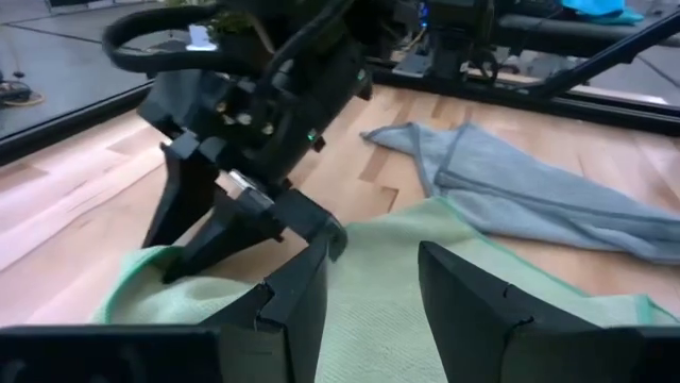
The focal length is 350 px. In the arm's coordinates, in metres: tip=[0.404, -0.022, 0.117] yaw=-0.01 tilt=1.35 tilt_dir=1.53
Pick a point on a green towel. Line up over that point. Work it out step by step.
Green towel: pixel (378, 349)
Spot straight below the gripper: below the picture
Offset right in the picture: about 0.025 m
Offset up in the picture: about 0.044 m
Picture right, in the arm's axes = (cos(yaw), sin(yaw)) = (cos(-0.01), sin(-0.01)) = (1.000, -0.010)
Picture up, in the arm's axes = (-sin(yaw), cos(yaw)) = (0.010, 1.000)
Move = offset right * picture right + offset up * picture up = 0.025 * (1.000, -0.010) + 0.044 * (0.010, 1.000) = (0.025, 0.044) m
New position = tip + move = (0.404, -0.022) + (0.025, 0.044) = (0.429, 0.022) m
Distance to move = sqrt(0.025^2 + 0.044^2) = 0.051 m
Lined up before moving (within 0.02 m)? 0.051 >= 0.02, so no
